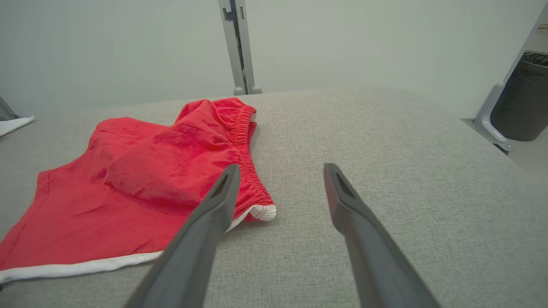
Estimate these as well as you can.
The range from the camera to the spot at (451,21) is 68.2 cm.
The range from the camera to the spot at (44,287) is 19.1 cm.
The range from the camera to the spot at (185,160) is 22.7 cm.
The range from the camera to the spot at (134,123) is 27.8 cm.
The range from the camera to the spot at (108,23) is 67.5 cm.
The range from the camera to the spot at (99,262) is 20.1 cm.
